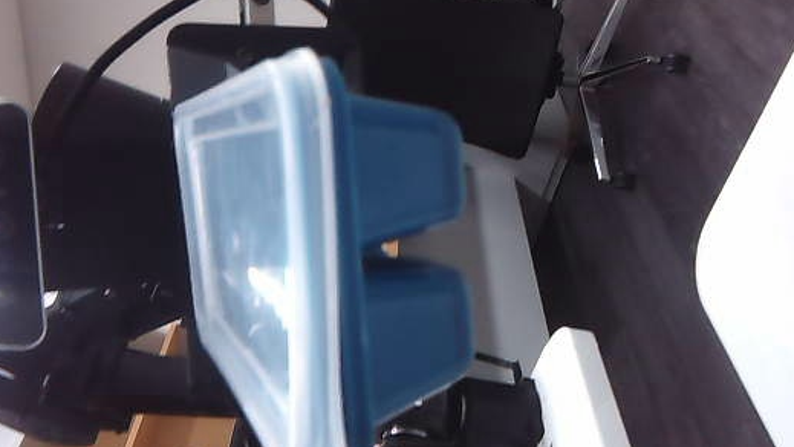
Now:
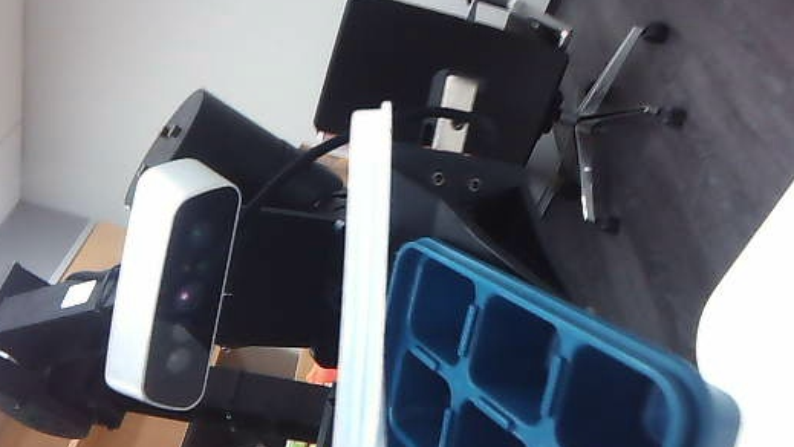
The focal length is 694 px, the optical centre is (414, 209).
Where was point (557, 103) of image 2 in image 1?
[558, 66]
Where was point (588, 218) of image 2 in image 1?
[602, 178]
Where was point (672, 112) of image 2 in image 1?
[675, 59]
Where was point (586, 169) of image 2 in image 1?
[595, 128]
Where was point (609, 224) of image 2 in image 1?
[625, 181]
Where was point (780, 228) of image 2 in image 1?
[764, 144]
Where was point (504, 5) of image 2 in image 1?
out of view
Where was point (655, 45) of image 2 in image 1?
out of view
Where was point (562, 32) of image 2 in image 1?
out of view
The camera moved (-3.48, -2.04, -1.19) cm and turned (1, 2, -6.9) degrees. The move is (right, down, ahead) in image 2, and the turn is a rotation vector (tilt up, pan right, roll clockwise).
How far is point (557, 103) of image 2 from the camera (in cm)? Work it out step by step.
Same point in image 1: (558, 66)
Lens distortion: small
Without the rotation = (558, 66) rotated by (-1, -2, 6.9) degrees = (548, 96)
Shift in x = 548 − 557 = -9 px, too small to triangulate
Estimated depth ≈ 222.5 cm
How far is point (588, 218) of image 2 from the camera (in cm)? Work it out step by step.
Same point in image 1: (602, 178)
Lens distortion: small
Without the rotation = (602, 178) rotated by (-1, -2, 6.9) degrees = (578, 211)
Shift in x = 578 − 588 = -10 px
Pixels from centre = 578 − 414 = 164 px
Depth = (focal length × move right − pixels from centre × move ahead) / shift = (694 × (-3.48) − 164 × (-1.19)) / (-10) = (-2415.12 − (-195.16)) / (-10) = -2219.96 / (-10) = 222.0 cm
